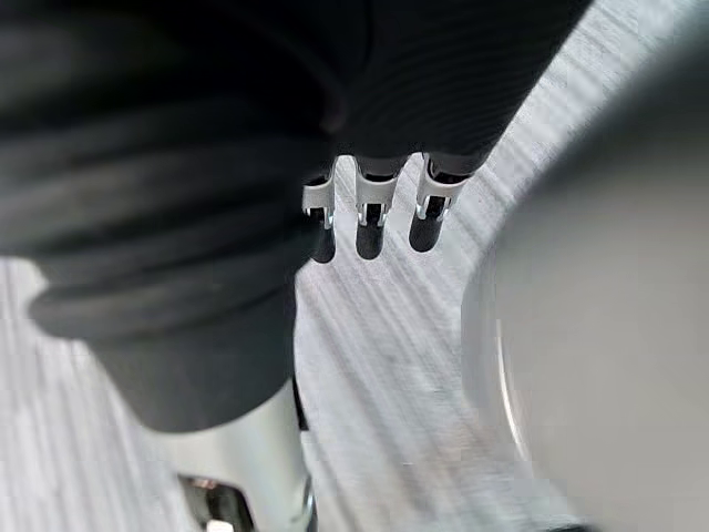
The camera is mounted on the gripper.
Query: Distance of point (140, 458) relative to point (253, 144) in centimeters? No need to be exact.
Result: 81
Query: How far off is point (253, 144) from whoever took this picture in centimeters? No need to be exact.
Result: 5
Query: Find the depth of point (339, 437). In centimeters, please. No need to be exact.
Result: 53
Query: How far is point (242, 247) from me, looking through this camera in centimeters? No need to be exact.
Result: 5
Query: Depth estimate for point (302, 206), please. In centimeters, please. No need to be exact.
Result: 6
